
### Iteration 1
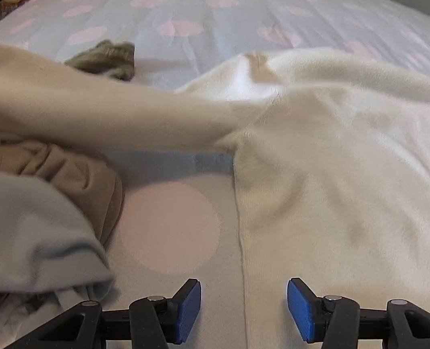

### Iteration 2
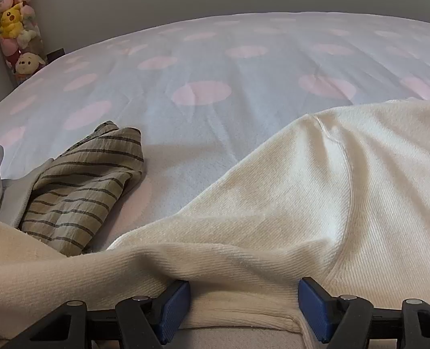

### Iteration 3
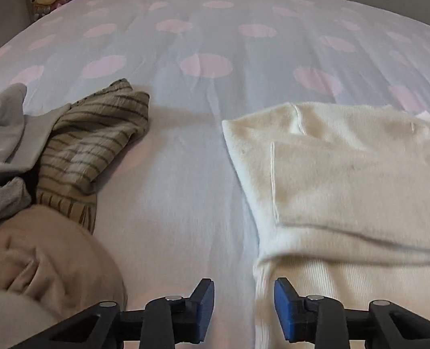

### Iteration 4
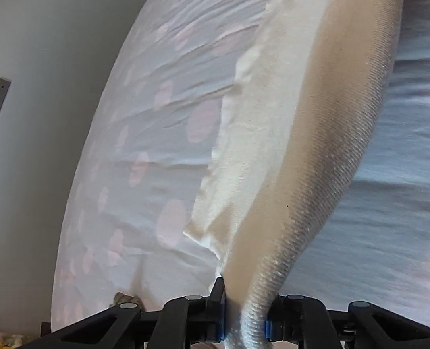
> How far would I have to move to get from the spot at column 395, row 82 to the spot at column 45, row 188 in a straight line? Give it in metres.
1.909 m.
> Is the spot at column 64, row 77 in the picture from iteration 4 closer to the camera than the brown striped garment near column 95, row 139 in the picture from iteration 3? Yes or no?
No.
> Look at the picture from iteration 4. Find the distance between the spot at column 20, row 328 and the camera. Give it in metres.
1.543 m.
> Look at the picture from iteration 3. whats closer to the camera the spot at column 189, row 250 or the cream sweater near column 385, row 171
The spot at column 189, row 250.
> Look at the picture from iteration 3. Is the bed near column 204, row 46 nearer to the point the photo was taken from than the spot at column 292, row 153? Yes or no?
No.
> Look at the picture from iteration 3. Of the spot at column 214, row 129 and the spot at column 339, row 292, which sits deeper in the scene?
The spot at column 214, row 129.
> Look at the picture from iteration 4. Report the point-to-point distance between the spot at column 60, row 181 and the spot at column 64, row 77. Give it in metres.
0.657 m.
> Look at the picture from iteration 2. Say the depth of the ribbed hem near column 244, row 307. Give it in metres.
0.139 m.
